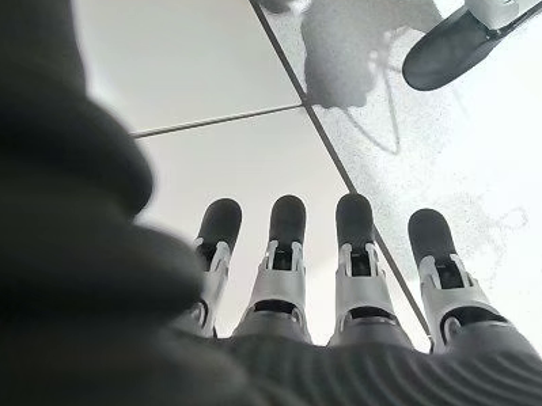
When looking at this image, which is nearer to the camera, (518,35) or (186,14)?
(186,14)

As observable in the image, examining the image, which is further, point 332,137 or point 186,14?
point 332,137

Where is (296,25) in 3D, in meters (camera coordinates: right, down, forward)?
(0.033, -0.229, 0.526)

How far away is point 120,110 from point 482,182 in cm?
44.8

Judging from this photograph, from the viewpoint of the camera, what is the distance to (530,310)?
0.518m

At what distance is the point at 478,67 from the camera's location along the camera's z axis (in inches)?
19.00

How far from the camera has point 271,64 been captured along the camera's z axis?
0.455 meters

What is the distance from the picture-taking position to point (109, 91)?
23.9 cm

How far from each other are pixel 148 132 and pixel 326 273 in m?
0.192

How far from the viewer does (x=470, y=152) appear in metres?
0.505

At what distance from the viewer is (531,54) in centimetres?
46.0

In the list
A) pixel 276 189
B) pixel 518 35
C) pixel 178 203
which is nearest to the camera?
pixel 178 203

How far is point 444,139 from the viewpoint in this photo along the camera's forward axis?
0.511 meters

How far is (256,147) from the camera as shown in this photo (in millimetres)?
347

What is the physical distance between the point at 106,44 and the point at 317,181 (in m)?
0.236

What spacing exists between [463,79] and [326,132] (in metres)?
0.179

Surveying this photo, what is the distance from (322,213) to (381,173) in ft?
0.581

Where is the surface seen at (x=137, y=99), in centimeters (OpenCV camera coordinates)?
(-8.2, -6.4, 25.6)

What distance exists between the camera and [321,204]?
40.7cm

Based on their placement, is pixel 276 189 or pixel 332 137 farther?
pixel 332 137

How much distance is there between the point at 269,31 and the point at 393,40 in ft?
0.502

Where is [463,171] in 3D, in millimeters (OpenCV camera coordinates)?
(248, -41, 512)

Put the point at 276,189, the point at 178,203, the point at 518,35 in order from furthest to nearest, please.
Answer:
the point at 518,35 > the point at 276,189 > the point at 178,203
